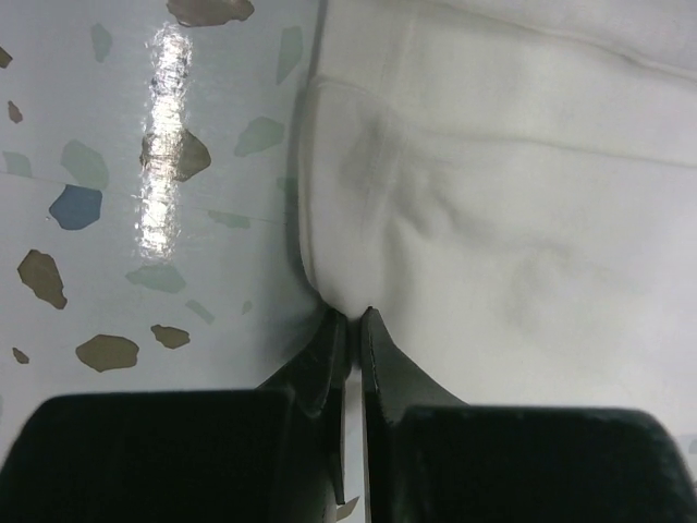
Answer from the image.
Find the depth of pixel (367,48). About 12.1 centimetres.
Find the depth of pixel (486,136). About 13.3 centimetres.
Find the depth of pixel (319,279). About 14.1 centimetres.
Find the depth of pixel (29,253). About 12.5 centimetres.
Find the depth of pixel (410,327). About 15.3 centimetres.
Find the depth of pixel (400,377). About 8.7 centimetres.
